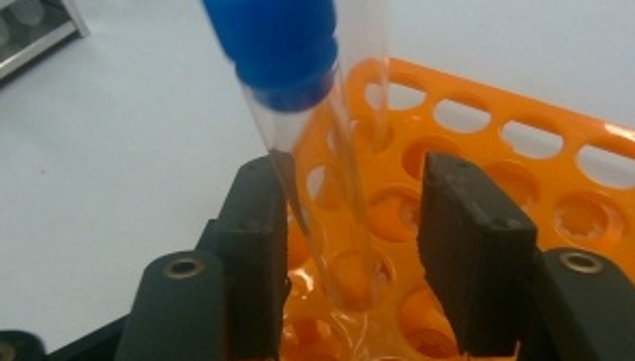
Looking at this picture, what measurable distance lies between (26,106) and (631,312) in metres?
0.28

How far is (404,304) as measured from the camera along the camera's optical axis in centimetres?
11.3

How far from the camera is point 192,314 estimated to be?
0.199 feet

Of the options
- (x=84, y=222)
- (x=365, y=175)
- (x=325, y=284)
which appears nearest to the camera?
(x=325, y=284)

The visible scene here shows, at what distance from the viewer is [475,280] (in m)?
0.07

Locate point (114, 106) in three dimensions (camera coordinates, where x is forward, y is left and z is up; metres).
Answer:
(0.245, 0.106, 0.038)

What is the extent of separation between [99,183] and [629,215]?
203 millimetres

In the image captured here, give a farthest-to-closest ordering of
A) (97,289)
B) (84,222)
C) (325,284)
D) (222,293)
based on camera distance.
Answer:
(84,222) → (97,289) → (325,284) → (222,293)

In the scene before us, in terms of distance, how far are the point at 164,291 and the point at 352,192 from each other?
3.2 centimetres

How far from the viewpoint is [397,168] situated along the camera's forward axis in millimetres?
138

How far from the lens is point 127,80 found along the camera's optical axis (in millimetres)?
257

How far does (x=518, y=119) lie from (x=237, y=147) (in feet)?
0.40

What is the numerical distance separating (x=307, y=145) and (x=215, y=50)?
0.22 meters

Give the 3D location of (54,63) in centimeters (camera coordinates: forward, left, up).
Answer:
(27.4, 15.3, 6.8)

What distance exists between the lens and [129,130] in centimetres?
23.3

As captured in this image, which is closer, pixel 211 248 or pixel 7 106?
pixel 211 248

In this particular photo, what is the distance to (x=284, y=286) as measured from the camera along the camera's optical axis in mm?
85

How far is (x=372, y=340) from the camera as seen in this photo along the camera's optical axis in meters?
0.11

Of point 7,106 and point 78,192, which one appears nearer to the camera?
point 78,192

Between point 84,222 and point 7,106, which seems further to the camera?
point 7,106

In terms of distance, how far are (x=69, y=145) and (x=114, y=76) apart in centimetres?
5.1

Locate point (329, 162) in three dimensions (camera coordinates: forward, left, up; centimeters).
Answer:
(6.7, -0.2, 0.3)

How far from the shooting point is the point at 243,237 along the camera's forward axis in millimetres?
73
